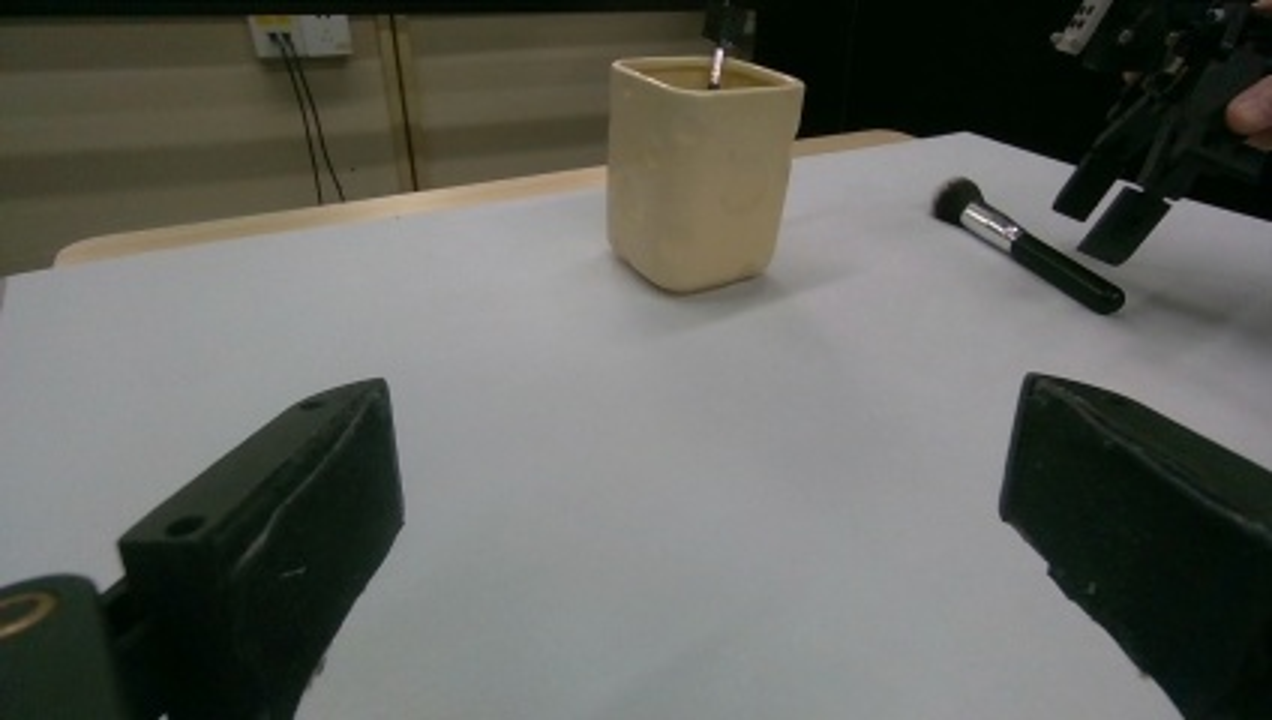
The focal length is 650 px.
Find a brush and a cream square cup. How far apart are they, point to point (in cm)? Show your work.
Brush: at (961, 205), depth ≈ 46.4 cm
Cream square cup: at (700, 142), depth ≈ 30.8 cm
Offset across the image ≈ 20.2 cm
Depth offset = 46.4 − 30.8 = 15.6 cm
Distance = √(offset across the image² + depth offset²) = √(20.2² + 15.6²) = 25.5 cm
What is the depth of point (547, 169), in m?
1.70
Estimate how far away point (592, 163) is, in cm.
176.9
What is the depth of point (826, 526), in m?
0.23
